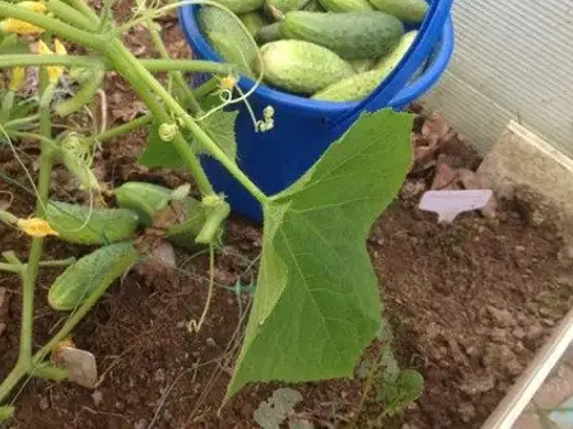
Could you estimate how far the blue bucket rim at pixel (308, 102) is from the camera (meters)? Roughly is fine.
About 1.24 m from the camera.
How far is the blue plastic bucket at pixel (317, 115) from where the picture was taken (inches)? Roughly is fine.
Close to 49 in.
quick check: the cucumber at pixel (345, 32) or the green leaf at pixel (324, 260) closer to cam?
The green leaf is nearer.
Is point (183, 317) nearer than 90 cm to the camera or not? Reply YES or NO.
NO
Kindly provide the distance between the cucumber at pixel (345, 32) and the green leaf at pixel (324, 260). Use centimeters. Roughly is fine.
Roughly 39 cm.
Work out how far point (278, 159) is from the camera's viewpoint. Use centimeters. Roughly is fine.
Close to 135 cm.
